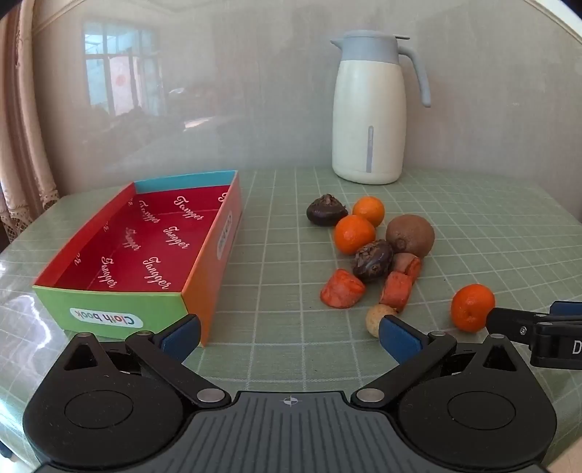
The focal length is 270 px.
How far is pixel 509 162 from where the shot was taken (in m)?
0.49

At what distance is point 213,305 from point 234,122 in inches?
16.11

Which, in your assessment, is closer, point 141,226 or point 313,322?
point 313,322

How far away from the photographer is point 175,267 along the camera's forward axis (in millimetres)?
264

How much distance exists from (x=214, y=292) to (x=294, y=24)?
48.7 centimetres

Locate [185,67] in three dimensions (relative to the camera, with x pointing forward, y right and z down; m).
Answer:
(0.418, -0.209, -0.366)

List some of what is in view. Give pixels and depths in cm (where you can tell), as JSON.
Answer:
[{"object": "curtain", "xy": [18, 146]}, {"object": "kiwi", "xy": [410, 235], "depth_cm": 23.7}, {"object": "empty coloured cardboard box", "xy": [120, 311], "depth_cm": 15.9}, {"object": "white thermos jug", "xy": [369, 109], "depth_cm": 36.1}]

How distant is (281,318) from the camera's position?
0.21m

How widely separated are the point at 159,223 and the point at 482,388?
383 mm

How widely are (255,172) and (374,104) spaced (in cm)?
24.8

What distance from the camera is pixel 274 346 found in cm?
18.8

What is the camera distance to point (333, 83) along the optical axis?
443 millimetres

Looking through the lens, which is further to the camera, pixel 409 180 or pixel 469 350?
pixel 409 180

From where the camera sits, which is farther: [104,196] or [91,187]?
[91,187]

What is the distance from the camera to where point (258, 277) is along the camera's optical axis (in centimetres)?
25.3

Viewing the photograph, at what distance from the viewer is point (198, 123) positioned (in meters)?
0.49

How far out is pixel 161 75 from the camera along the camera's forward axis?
1.383ft

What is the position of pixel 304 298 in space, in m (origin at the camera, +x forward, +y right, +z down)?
(0.229, 0.011, 0.039)
